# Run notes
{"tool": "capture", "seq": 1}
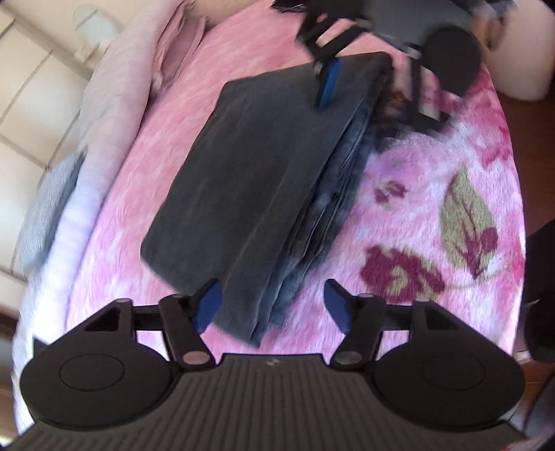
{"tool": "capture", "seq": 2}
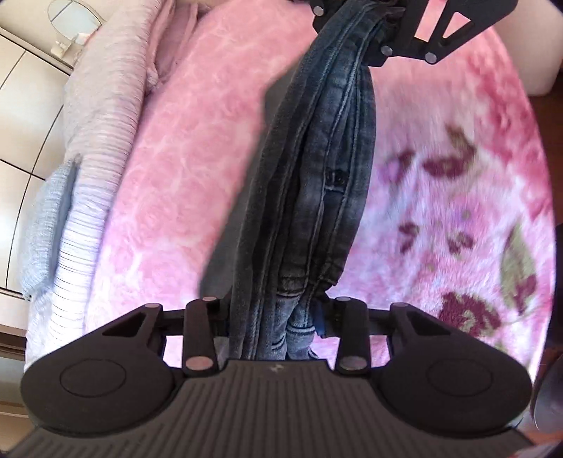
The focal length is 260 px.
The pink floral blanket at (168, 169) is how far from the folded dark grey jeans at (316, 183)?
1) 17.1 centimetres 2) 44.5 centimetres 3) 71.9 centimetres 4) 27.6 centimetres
2) 44.5 centimetres
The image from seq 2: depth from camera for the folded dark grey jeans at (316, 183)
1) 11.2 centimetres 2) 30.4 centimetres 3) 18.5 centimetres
1) 11.2 centimetres
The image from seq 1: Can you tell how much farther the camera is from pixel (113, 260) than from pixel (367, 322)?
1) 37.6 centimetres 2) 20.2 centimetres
1) 37.6 centimetres
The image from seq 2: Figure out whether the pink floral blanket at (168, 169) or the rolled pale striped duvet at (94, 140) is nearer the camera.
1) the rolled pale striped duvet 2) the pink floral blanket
2) the pink floral blanket
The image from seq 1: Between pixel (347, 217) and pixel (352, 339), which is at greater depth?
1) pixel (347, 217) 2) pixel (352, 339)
1) pixel (347, 217)
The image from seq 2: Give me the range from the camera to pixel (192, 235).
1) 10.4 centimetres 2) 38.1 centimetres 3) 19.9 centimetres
2) 38.1 centimetres
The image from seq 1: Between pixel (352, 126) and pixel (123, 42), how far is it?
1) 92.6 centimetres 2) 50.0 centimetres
1) 92.6 centimetres
